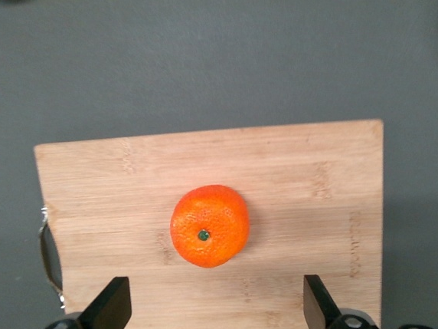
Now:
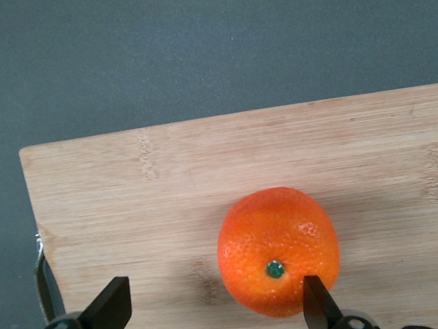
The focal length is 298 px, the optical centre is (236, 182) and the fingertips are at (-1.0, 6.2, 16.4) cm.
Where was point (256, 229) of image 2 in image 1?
[194, 210]
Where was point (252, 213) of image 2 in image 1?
[192, 200]
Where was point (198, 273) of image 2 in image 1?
[160, 241]
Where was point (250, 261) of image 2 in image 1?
[188, 229]
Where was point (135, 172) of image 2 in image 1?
[118, 168]
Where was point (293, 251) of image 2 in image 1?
[215, 224]
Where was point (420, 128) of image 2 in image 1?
[312, 151]
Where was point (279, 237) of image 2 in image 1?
[207, 215]
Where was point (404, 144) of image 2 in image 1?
[302, 161]
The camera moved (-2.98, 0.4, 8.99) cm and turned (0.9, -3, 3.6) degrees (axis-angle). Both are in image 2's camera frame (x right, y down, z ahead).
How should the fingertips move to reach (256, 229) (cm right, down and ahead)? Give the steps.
In image 1: (194, 210)
Lens distortion: small
Without the rotation = (194, 210) rotated by (-0.9, 3, -3.6) degrees = (212, 217)
Parallax in x = 212 - 256 = -44 px
Pixels from centre = 212 - 236 = -24 px
Depth = (focal length × move right - pixels from centre × move ahead) / parallax = (298 × (-2.98) - (-24) × 8.99) / (-44) = (-888.04 - (-215.76)) / (-44) = -672.28 / (-44) = 15.3 cm
Right of the camera = (x - centre x) × depth / focal length = (256 - 236) × 15.3 / 298 = 1.0 cm
Down from the camera = (y - centre y) × depth / focal length = (229 - 182) × 15.3 / 298 = 2.4 cm
From the fingertips = (right, down, depth) - fingertips = (1.0, 2.4, 15.3) - (-1.0, 6.2, 16.4) = (2.0, -3.8, -1.1) cm
Between the fingers? no
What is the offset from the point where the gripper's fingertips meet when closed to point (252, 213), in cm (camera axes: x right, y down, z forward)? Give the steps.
In image 1: (192, 200)
Lens distortion: small
Without the rotation = (192, 200) rotated by (-0.9, 3, -3.6) degrees = (209, 207)
Parallax in x = 209 - 252 = -43 px
Pixels from centre = 209 - 236 = -27 px
Depth = (focal length × move right - pixels from centre × move ahead) / parallax = (298 × (-2.98) - (-27) × 8.99) / (-43) = (-888.04 - (-242.73)) / (-43) = -645.31 / (-43) = 15.0 cm
Right of the camera = (x - centre x) × depth / focal length = (252 - 236) × 15.0 / 298 = 0.8 cm
Down from the camera = (y - centre y) × depth / focal length = (213 - 182) × 15.0 / 298 = 1.6 cm
From the fingertips = (right, down, depth) - fingertips = (0.8, 1.6, 15.0) - (-1.0, 6.2, 16.4) = (1.8, -4.6, -1.4) cm
Between the fingers? no
